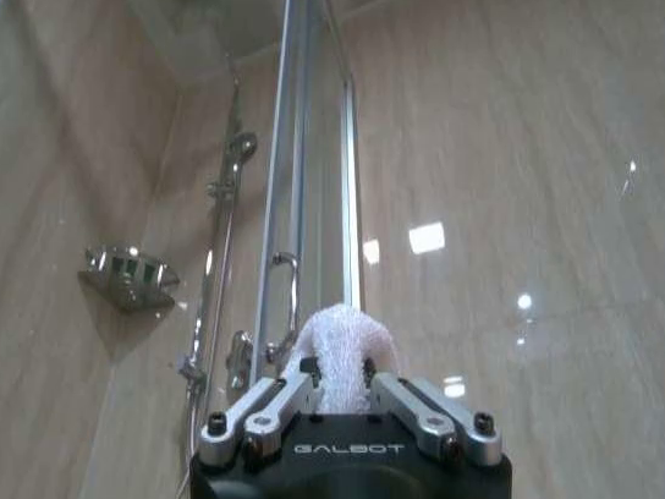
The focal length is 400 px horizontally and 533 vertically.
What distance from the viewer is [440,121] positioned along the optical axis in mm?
1179

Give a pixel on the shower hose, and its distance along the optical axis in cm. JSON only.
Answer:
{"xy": [224, 259], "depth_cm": 120.3}

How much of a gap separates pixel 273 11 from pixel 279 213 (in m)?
1.073

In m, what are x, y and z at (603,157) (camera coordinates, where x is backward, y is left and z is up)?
(-0.970, -0.654, 0.168)

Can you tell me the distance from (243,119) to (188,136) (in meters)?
0.252

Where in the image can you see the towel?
(340, 349)

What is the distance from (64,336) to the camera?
102.9cm

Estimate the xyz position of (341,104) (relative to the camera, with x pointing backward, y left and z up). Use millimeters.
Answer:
(-1285, -27, 358)

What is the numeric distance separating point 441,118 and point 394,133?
14.4 cm

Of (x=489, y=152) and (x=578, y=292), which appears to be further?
(x=489, y=152)

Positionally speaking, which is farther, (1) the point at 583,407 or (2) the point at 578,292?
(2) the point at 578,292

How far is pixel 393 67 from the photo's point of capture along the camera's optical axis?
134.6 centimetres

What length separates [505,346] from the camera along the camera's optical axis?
861 millimetres

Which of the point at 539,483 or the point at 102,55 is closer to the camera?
the point at 539,483

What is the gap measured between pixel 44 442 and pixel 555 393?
117.6cm

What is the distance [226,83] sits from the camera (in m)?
1.615

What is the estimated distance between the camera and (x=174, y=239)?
1318mm

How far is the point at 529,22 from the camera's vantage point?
4.040 feet

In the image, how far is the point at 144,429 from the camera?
1.039 metres
